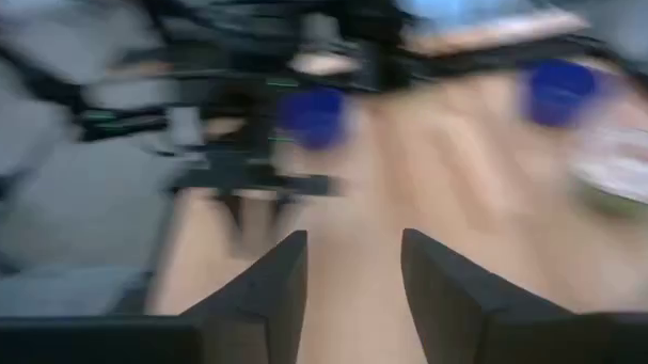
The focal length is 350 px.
Q1. 280 millimetres: is the surface at x=594, y=97 farther than that from the camera? True or false?
A1. true

Q2. From the camera's point of view, is the surface at x=636, y=70 or the surface at x=109, y=264 farther away?
A2. the surface at x=109, y=264

Q3. Estimate how far the surface at x=18, y=206 lies from the surface at x=520, y=230 in the physical scene. (Unit: mm) Say it as you would aloud.
A3. two thousand three hundred ninety-four millimetres

Q4. In this image, is the surface at x=414, y=271 over 140 millimetres away from the camera? True or false?
A4. false

Q5. The surface at x=18, y=206 is how far from the camera (mm)? Say it as you would aloud.
A5. one thousand eight hundred seventy-two millimetres

Q6. depth from camera for the surface at x=509, y=40
(Unit: mm) Say it as you would aloud.
A6. six hundred fifty-nine millimetres

